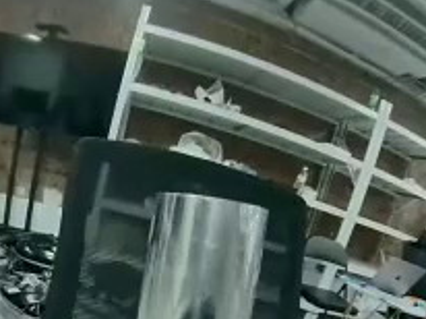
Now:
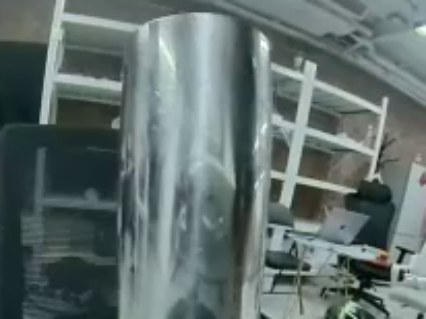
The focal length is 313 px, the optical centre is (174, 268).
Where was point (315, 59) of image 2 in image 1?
[391, 98]
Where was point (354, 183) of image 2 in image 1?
[415, 231]
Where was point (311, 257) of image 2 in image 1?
[360, 302]
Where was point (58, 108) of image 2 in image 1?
[130, 116]
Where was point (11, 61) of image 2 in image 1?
[90, 63]
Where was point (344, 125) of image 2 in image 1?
[412, 170]
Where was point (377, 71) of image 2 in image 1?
out of view
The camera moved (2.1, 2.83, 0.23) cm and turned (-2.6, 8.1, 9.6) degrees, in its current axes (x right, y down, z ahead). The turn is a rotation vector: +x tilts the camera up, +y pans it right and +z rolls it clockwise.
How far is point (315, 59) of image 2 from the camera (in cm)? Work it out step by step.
Match in image 1: (391, 98)
Lens distortion: too large to triangulate
Depth by eye ≈ 304.3 cm
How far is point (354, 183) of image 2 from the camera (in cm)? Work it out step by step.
Match in image 1: (415, 231)
Lens distortion: too large to triangulate
Depth by eye ≈ 372.0 cm
